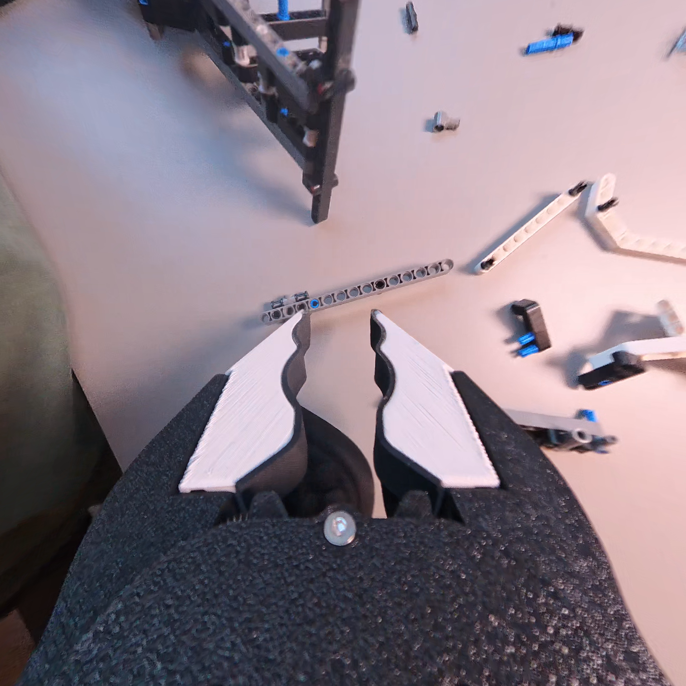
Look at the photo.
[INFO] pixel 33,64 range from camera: 21 cm
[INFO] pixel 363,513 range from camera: 17 cm
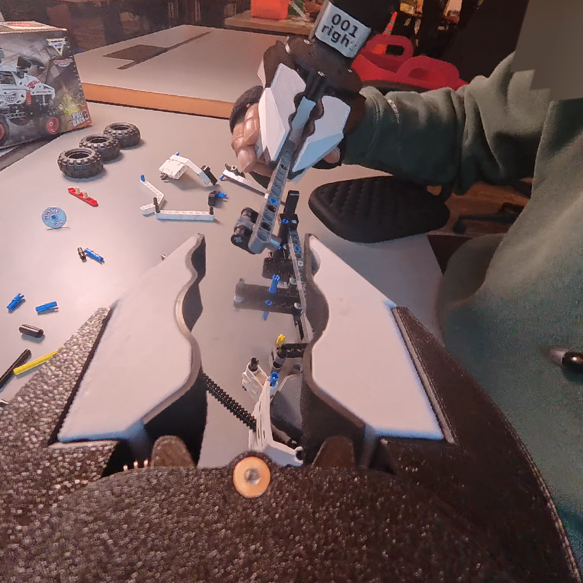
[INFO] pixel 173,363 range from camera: 7 cm
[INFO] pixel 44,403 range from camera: 6 cm
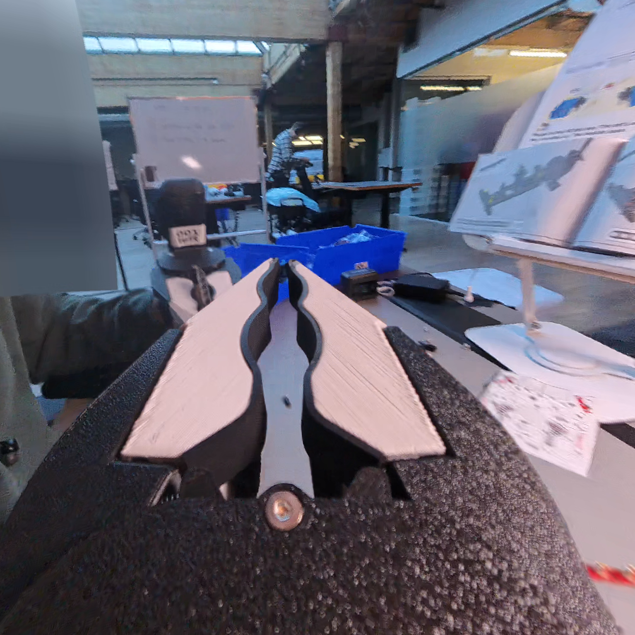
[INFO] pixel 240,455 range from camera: 7 cm
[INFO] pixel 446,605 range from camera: 5 cm
